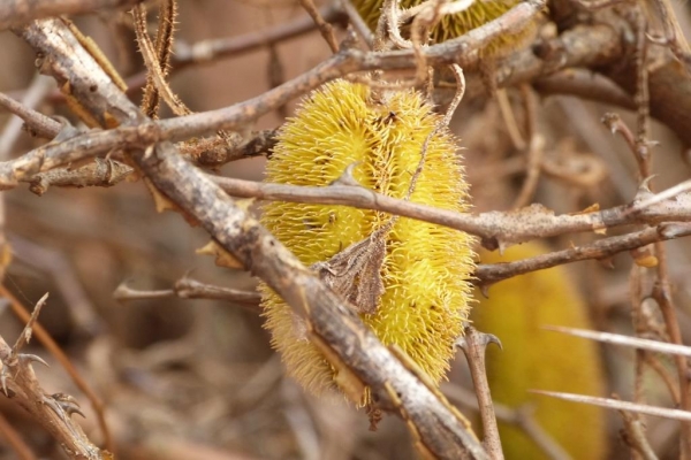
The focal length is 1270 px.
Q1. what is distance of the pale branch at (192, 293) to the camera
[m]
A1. around 0.298 m

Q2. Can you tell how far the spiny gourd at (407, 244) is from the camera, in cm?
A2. around 25.2 cm

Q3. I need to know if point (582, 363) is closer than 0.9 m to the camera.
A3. yes

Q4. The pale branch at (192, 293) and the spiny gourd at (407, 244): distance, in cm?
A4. around 6.8 cm

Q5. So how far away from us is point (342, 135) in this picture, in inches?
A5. around 10.1 in

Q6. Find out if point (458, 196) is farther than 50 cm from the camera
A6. no

